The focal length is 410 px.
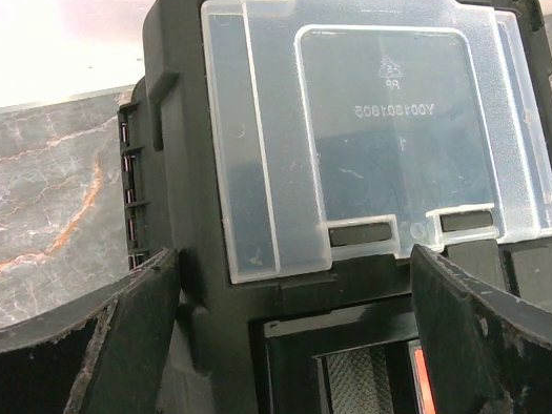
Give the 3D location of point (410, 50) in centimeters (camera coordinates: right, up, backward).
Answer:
(5.2, 6.1, -15.6)

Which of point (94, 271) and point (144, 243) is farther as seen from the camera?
point (94, 271)

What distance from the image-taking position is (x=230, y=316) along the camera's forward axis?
128 millimetres

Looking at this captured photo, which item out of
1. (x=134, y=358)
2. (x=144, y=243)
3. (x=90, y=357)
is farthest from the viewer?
(x=144, y=243)

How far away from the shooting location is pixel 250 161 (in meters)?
0.136

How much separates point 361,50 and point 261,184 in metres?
0.064

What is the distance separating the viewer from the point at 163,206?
163 mm

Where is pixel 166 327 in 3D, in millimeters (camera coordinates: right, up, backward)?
(-34, -38, -131)

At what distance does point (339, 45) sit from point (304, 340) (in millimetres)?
105

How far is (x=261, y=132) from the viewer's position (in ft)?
0.452

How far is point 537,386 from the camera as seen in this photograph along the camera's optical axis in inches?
2.59

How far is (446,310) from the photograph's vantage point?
0.109 m

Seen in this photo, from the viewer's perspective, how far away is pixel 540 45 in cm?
17.5

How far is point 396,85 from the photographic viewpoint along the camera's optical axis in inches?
6.00

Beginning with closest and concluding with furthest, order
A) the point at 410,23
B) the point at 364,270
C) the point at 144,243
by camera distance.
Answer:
the point at 364,270 → the point at 410,23 → the point at 144,243

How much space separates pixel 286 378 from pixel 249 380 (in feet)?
0.038

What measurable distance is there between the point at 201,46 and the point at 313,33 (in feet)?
0.133

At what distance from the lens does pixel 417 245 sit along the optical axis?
0.142 metres

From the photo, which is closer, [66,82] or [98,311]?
[98,311]

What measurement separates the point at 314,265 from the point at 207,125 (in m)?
0.057

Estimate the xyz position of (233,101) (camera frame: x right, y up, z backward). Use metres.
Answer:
(-0.014, 0.035, -0.138)

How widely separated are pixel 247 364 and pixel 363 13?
132 mm

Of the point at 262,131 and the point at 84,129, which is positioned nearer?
the point at 262,131
